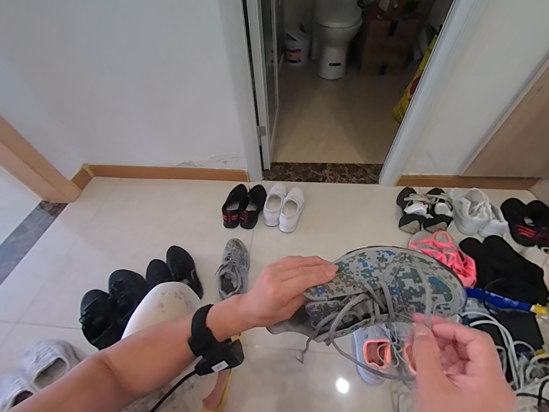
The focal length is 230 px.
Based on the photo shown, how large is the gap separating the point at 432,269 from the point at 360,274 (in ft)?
0.27

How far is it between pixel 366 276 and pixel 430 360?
4.15 inches

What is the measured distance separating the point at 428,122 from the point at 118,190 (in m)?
1.62

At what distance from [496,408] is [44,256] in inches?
58.60

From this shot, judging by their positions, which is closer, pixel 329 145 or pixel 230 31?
pixel 230 31

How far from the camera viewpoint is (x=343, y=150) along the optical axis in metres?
1.49

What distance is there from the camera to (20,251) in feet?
3.43

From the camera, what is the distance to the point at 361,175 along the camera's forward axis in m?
1.27

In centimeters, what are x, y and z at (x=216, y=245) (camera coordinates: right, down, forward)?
(-25.8, 17.6, 103.2)

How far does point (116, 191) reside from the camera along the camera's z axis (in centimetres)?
136.2

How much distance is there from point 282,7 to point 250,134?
1953mm

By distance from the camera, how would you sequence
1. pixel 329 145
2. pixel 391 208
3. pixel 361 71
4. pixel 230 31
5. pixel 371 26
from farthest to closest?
pixel 361 71 > pixel 371 26 > pixel 329 145 > pixel 391 208 > pixel 230 31

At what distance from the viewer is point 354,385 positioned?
68.8cm

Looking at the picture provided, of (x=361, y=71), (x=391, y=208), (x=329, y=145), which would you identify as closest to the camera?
(x=391, y=208)

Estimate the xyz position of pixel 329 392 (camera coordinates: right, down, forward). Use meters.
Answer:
(0.162, 0.552, 0.684)

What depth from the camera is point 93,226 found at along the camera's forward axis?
1.11 metres

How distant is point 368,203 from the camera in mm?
1146

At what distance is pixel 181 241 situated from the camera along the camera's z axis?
1076 millimetres

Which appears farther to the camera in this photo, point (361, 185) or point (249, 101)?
point (361, 185)

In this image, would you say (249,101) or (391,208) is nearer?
(249,101)

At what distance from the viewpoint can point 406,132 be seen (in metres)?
0.96

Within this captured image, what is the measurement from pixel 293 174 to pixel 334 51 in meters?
1.45

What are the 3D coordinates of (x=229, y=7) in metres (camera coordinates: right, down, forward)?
(-0.132, -0.588, 0.683)
